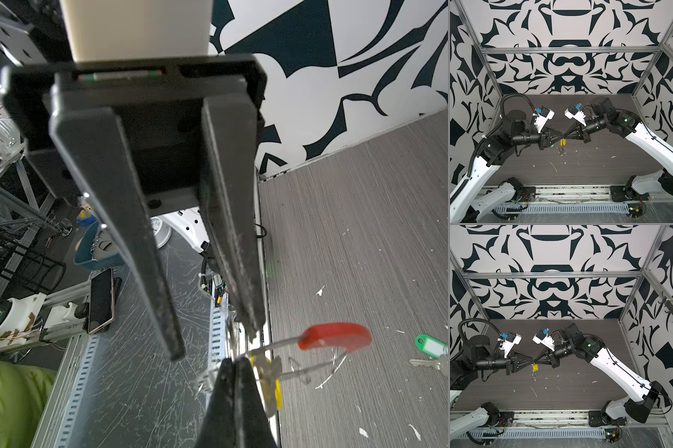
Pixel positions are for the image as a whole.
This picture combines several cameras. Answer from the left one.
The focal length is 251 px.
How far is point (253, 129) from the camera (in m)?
0.099
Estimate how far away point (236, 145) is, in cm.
9.6
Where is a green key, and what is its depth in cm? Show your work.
Pixel: (436, 353)
Endpoints: (434, 368), (443, 342)
Size in pixels = sqrt((443 - 434)^2 + (368 - 342)^2) = 28 px
Physical size: about 3.5 cm
Depth = focal length * physical size / size in pixels = 251 * 3.5 / 28 = 31.4 cm
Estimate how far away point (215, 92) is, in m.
0.101
